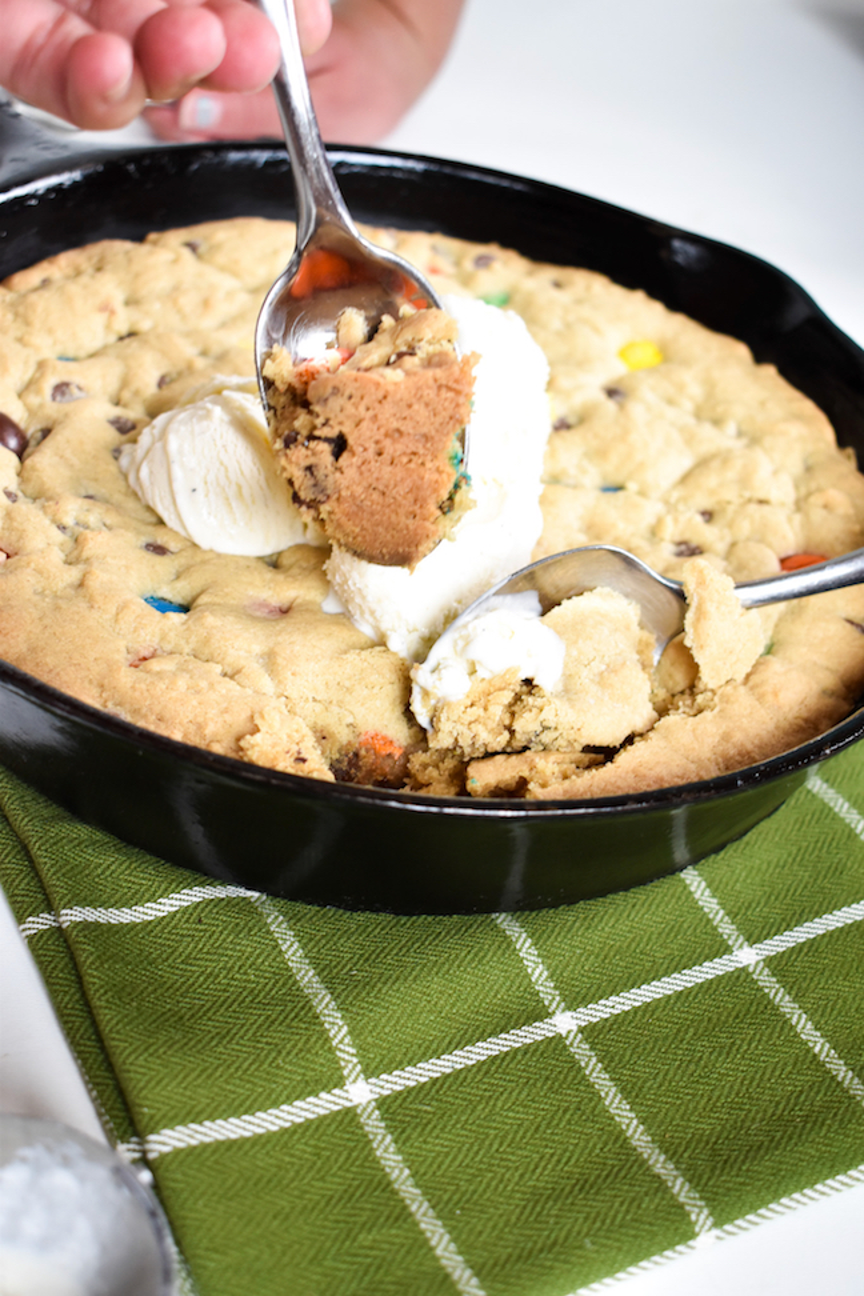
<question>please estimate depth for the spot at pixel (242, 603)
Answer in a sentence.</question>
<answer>I'd say 42.6cm.</answer>
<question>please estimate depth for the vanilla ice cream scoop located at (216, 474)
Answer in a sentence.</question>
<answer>I'd say 42.8cm.</answer>
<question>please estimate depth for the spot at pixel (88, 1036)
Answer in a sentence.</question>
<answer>I'd say 37.3cm.</answer>
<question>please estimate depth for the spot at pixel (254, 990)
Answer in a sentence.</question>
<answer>I'd say 38.1cm.</answer>
